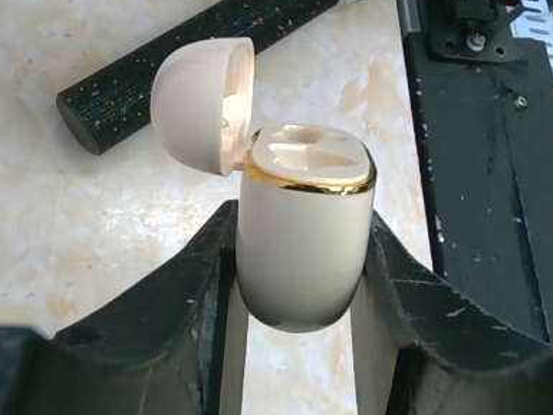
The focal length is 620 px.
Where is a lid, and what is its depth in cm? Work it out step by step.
Position in the image: (204, 76)
Endpoints: (196, 168), (205, 41)
Span in pixels = √((205 − 196)² + (168 − 41)²) = 127 px
True span ≈ 2.6 cm
Distance from the camera = focal length × true span / span in pixels = 620 × 2.6 / 127 = 12.7 cm
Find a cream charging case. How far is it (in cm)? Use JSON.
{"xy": [306, 167], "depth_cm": 9.8}
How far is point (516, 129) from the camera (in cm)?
42.9
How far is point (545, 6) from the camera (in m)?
0.495
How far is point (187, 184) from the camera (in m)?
0.352
